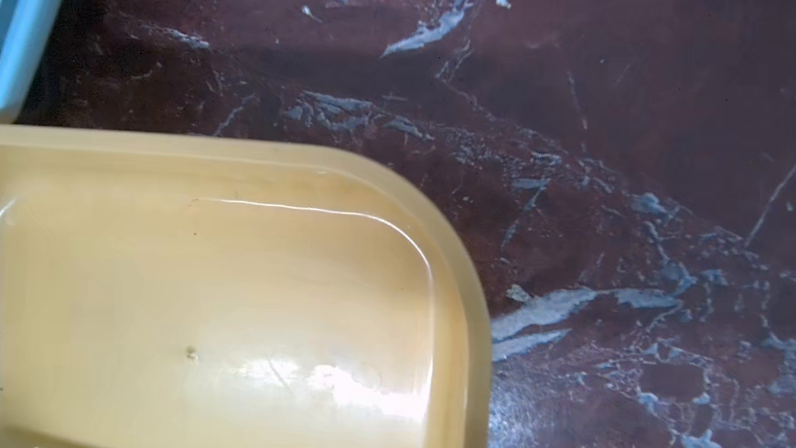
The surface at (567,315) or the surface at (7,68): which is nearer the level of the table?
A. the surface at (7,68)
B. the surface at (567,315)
B
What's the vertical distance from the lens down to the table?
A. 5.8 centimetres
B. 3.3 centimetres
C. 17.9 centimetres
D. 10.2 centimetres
C
